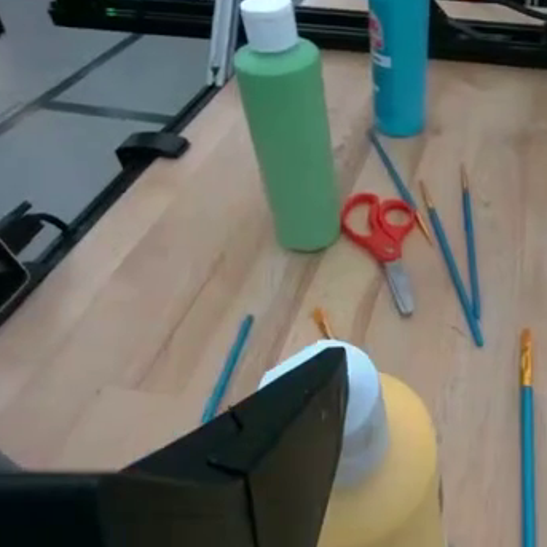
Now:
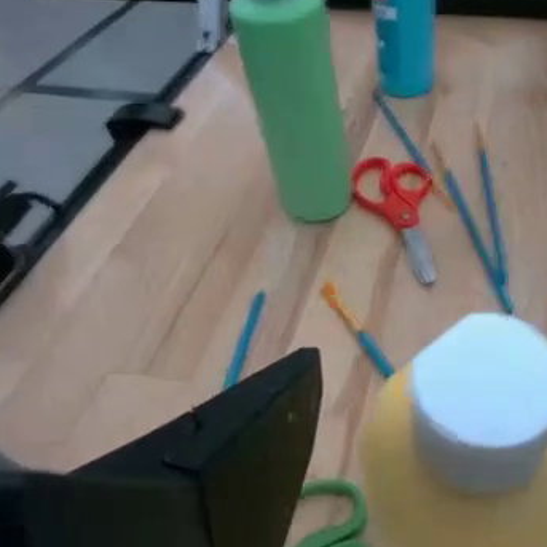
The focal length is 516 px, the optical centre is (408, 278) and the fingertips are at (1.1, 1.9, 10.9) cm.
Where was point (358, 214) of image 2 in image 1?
[345, 246]
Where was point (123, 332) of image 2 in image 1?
[120, 347]
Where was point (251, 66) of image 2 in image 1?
[250, 111]
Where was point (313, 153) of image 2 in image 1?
[305, 190]
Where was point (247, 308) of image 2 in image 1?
[237, 330]
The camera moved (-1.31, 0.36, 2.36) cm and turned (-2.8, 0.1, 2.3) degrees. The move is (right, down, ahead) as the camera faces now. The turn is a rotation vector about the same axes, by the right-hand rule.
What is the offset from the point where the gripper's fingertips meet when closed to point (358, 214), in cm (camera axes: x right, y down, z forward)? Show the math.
Same point in image 1: (345, 246)
Lens distortion: small, but the shift is too small to rely on once the turn is undone
Estimated depth ≈ 35.5 cm
Right of the camera = (x - centre x) · depth / focal length = (358 - 408) · 35.5 / 516 = -3.4 cm
Down from the camera = (y - centre y) · depth / focal length = (214 - 278) · 35.5 / 516 = -4.4 cm
Offset = (right, down, depth) - fingertips = (-3.4, -4.4, 35.5) - (1.1, 1.9, 10.9) = (-4.5, -6.3, 24.6) cm
If I closed now, would that point be between the fingertips? no
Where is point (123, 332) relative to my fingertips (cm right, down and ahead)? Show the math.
Same point in image 1: (120, 347)
Lens distortion: small
Corrected for the turn = (120, 347) rotated by (2.8, -0.1, -2.3) degrees = (123, 333)
Disparity in y = 333 - 332 = 1 px, too small to triangulate
Estimated depth ≈ 29.6 cm
Right of the camera ≈ -16.5 cm
Down from the camera ≈ 3.2 cm
Offset = (right, down, depth) - fingertips = (-16.5, 3.2, 29.6) - (1.1, 1.9, 10.9) = (-17.6, 1.3, 18.7) cm
If I closed now, would that point be between the fingertips? no
